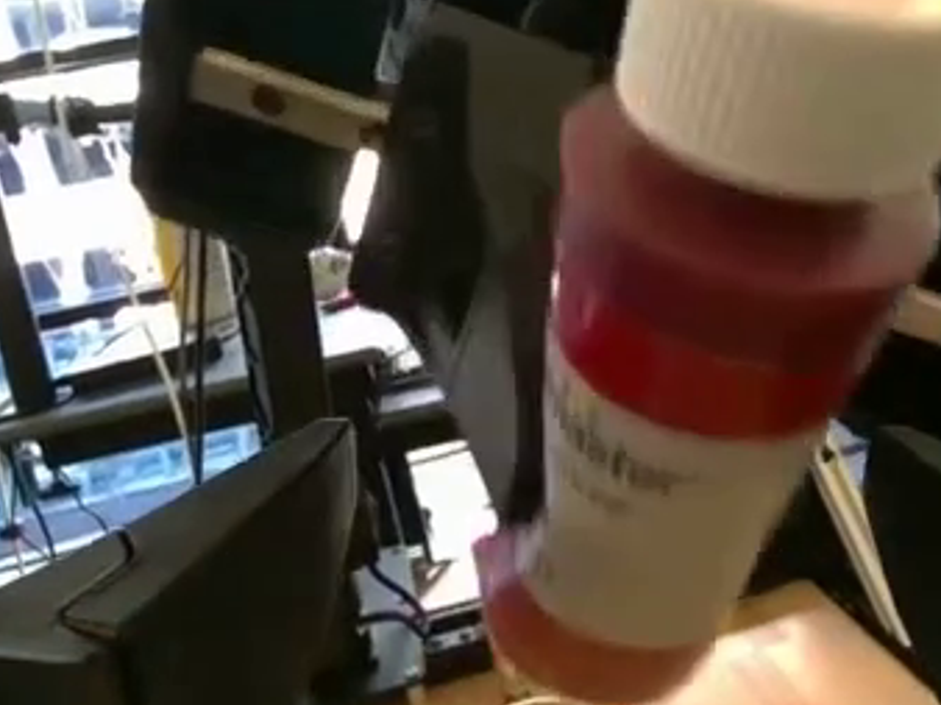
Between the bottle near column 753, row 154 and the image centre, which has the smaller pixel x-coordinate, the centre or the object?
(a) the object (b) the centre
b
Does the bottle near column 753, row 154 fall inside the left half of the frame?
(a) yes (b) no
b
